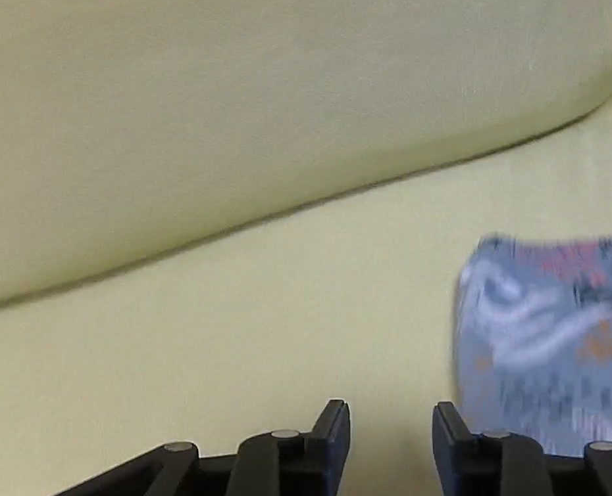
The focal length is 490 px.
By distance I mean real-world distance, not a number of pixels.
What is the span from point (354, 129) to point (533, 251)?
0.551 ft

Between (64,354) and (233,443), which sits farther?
(64,354)

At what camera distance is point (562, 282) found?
10.40 inches

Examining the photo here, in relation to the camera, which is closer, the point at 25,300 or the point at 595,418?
the point at 595,418

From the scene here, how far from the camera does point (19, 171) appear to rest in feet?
1.018

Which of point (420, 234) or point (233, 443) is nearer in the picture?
point (233, 443)

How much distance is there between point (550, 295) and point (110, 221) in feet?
1.028

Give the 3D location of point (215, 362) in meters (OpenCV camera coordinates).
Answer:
(-0.059, 0.071, 0.305)

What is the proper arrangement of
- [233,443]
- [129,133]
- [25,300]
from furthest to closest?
[25,300] → [129,133] → [233,443]

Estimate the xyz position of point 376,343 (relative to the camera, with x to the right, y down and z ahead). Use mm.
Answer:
(42, 58, 294)

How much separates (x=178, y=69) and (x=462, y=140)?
250mm

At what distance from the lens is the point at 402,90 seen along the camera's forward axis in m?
0.368

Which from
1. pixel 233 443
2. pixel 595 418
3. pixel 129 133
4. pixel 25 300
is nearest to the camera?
pixel 595 418

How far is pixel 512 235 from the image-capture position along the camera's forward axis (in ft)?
1.142

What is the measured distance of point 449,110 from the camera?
39.3 cm

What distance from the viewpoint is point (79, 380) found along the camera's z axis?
314mm

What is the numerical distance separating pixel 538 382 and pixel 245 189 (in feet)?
0.840

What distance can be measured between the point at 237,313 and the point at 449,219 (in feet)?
0.577

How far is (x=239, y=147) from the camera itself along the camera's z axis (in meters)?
0.359

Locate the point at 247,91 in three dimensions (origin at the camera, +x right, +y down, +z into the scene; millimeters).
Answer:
(-44, -110, 333)

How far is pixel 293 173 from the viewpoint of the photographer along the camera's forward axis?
15.23 inches

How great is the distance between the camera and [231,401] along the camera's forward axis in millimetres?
280

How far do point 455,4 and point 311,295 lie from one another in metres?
0.243
